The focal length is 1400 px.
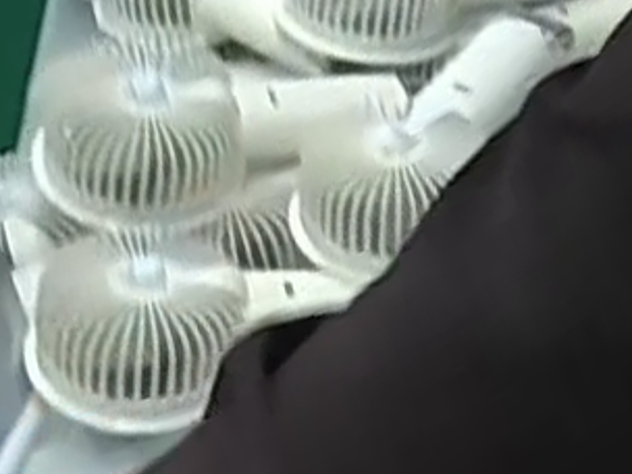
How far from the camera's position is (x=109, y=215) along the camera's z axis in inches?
22.84

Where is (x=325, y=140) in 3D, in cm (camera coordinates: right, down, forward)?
(0.4, -4.0, 58.2)

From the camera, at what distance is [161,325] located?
1.742 feet

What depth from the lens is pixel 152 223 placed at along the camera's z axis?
0.58 metres

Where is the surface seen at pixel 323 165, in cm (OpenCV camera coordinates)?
(0.3, -3.0, 58.5)

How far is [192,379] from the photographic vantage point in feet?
1.77

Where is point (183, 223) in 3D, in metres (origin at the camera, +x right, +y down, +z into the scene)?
(-0.054, -0.006, 0.584)

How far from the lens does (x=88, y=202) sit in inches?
22.84

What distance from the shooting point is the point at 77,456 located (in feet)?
1.80

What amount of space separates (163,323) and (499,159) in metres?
0.27

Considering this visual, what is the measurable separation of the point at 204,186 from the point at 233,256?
0.106ft

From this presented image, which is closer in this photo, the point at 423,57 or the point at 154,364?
the point at 154,364

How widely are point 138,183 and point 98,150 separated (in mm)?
21

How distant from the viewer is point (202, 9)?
2.269 ft

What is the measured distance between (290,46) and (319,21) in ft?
0.07

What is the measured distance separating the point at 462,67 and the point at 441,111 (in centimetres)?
3.7

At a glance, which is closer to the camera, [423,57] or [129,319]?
[129,319]

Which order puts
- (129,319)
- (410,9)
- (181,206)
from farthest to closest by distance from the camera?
(410,9), (181,206), (129,319)

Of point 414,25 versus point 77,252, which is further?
point 414,25

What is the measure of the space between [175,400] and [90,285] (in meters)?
0.06

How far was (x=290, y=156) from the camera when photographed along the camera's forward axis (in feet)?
1.97

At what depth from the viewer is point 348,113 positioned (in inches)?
23.04

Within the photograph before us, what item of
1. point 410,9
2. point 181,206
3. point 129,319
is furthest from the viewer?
point 410,9
